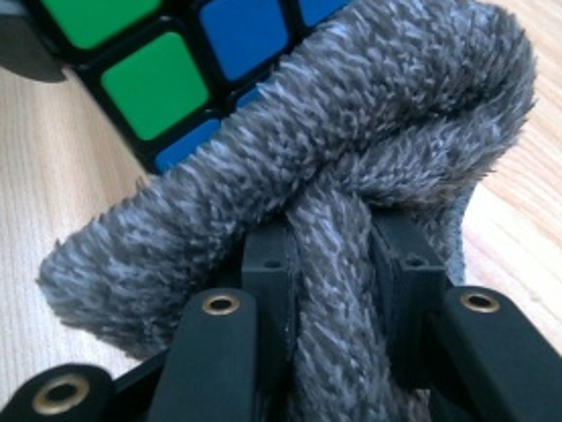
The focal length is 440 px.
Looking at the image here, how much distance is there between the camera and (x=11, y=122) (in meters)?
0.224

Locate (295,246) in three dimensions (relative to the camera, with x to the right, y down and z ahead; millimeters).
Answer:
(3, 7, 84)

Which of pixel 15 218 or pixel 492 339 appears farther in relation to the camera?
pixel 15 218

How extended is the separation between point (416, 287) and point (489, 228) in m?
0.147

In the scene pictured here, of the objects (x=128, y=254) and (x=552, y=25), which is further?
(x=552, y=25)

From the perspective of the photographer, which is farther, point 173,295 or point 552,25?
point 552,25

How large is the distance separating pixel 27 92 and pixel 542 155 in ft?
0.904

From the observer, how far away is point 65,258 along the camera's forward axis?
7.7 centimetres

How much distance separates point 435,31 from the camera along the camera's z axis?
0.082 metres

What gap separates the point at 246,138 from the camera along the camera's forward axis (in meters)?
0.081

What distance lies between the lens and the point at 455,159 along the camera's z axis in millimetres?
89

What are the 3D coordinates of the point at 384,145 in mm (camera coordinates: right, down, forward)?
(21, -13, 89)

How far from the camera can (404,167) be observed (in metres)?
0.088

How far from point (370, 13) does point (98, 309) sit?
0.074 metres

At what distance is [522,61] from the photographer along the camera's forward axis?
88mm

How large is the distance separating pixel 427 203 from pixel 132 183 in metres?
0.151

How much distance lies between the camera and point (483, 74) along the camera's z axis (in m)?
0.086

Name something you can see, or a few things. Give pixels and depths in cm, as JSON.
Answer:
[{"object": "folded grey cloth", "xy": [333, 149], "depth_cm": 8.5}]
